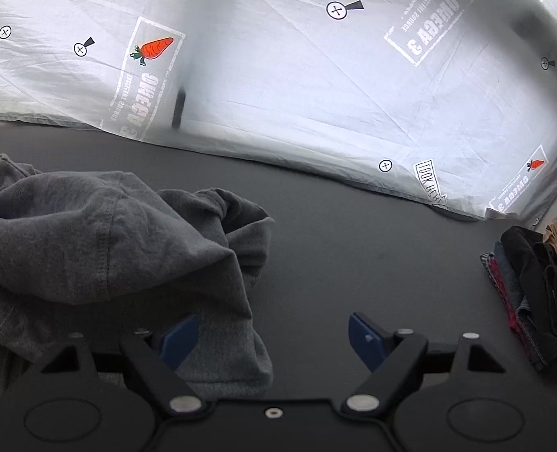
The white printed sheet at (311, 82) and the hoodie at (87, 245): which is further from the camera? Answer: the white printed sheet
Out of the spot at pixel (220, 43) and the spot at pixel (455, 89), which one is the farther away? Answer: the spot at pixel (455, 89)
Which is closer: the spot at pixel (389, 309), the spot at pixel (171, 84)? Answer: the spot at pixel (389, 309)
